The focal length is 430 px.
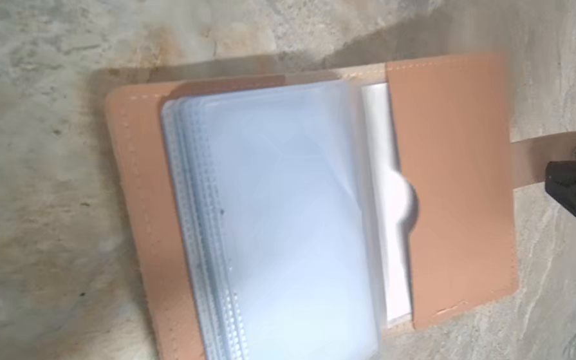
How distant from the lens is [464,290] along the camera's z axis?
0.175 metres

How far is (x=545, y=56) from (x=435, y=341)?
0.196m

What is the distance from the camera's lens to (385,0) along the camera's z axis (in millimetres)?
174

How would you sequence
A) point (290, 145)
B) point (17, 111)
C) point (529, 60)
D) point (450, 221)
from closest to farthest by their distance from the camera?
point (17, 111) < point (290, 145) < point (450, 221) < point (529, 60)

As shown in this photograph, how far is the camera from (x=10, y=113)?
0.347 feet

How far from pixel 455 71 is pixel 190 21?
0.330 feet

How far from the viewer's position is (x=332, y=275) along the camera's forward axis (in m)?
0.142

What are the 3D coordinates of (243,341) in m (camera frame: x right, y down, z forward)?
(-0.012, 0.044, 0.128)

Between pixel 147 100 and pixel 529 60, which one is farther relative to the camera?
pixel 529 60

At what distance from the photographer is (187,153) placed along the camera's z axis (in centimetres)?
11.8

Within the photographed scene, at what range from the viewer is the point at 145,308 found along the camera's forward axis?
123 millimetres

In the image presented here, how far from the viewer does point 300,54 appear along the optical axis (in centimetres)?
15.1

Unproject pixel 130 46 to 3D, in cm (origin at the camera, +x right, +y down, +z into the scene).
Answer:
(-3.9, -3.2, 11.9)

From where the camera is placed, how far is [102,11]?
115mm

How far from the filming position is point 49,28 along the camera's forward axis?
0.358 ft

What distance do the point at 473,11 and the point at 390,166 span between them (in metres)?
0.112

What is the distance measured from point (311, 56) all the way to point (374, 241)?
0.066 meters

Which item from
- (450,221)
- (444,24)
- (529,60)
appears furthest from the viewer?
(529,60)

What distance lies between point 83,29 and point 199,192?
0.149 feet

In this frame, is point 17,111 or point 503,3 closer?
point 17,111

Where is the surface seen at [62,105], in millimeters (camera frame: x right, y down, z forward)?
(-52, -16, 111)

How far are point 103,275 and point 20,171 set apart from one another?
0.098 feet

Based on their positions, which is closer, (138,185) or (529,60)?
(138,185)
